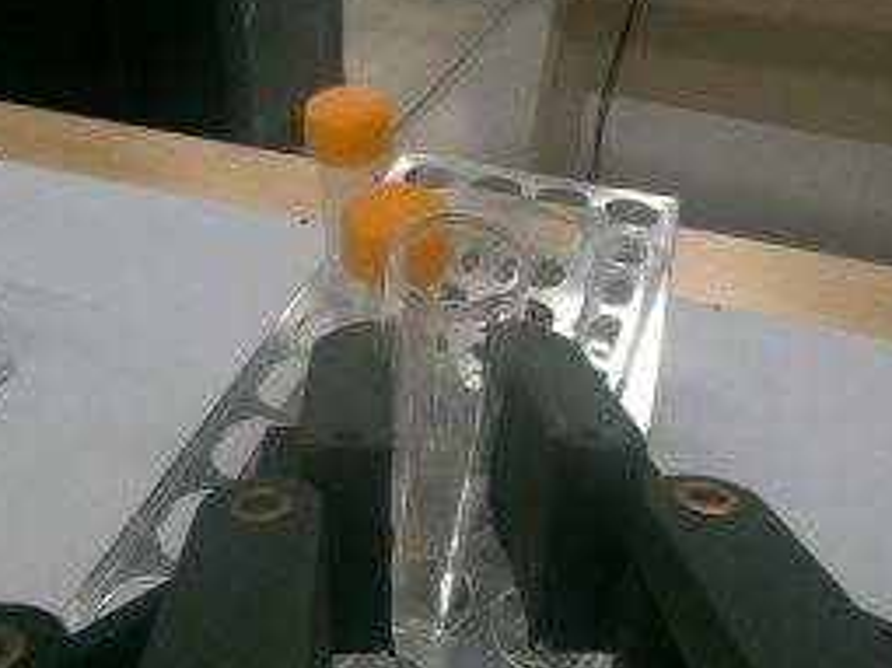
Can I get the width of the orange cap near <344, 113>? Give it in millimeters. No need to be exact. 20
